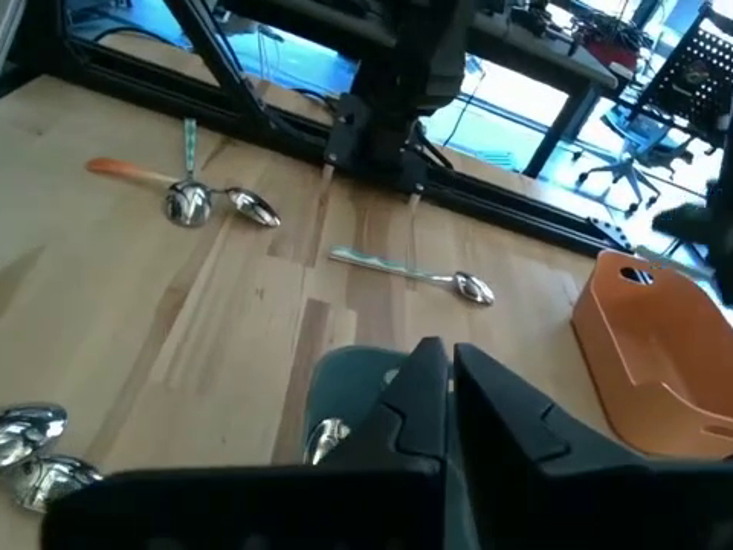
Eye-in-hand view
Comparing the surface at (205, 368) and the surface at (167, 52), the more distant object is the surface at (167, 52).
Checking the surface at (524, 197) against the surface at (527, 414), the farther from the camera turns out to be the surface at (524, 197).
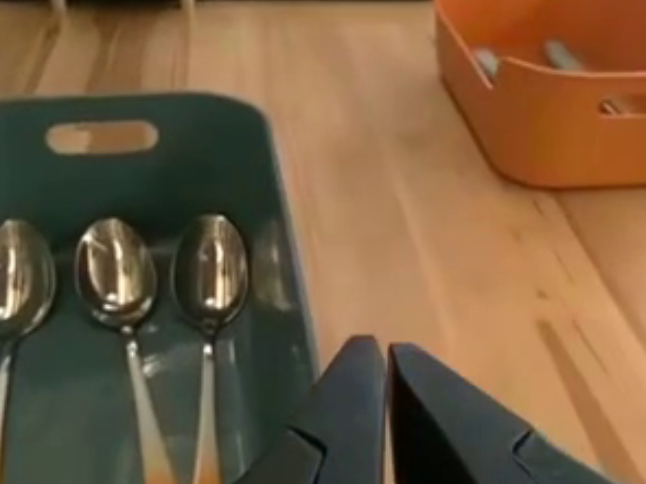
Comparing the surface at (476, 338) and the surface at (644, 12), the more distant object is the surface at (644, 12).
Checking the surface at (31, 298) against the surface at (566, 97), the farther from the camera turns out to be the surface at (566, 97).
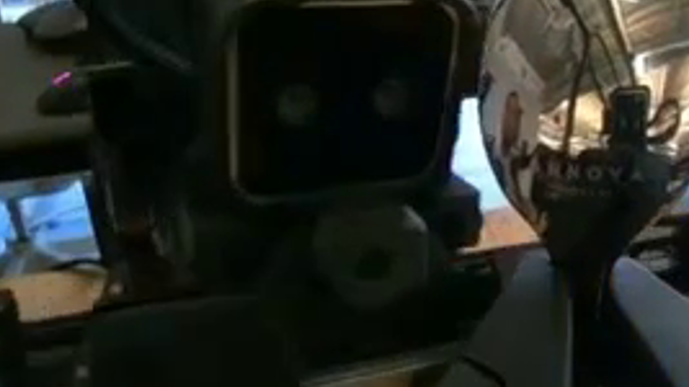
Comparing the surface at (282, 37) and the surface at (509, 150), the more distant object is the surface at (282, 37).
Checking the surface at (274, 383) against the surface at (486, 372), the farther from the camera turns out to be the surface at (274, 383).
